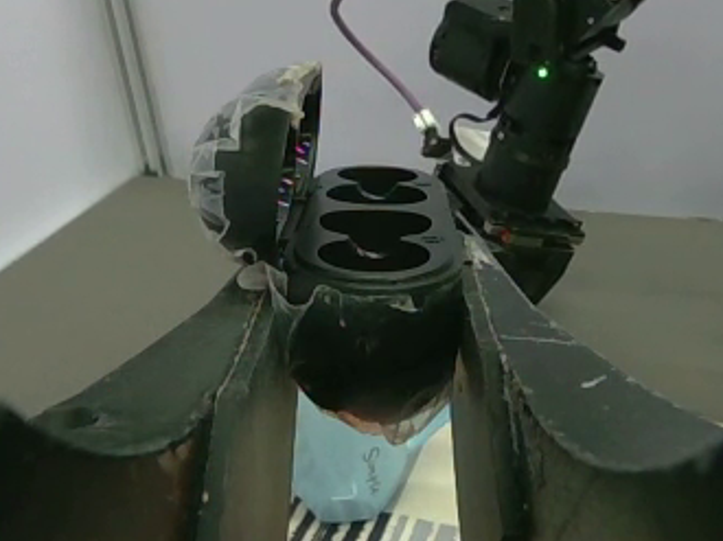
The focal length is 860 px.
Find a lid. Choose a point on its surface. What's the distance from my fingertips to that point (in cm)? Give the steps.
Where the fingertips would meet: at (373, 258), depth ≈ 14.9 cm
Lid: at (257, 147), depth ≈ 10.5 cm
Forward = object depth − fingertip depth = 10.5 − 14.9 = -4.4 cm
Right of the fingertips ≈ -1.4 cm
Down from the fingertips ≈ -1.9 cm
Distance = √(forward² + right² + down²) = √((-4.4)² + (-1.4)² + (-1.9)²) = 5.0 cm
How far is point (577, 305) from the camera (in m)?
0.668
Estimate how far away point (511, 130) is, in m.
0.590
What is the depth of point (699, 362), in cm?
58.9
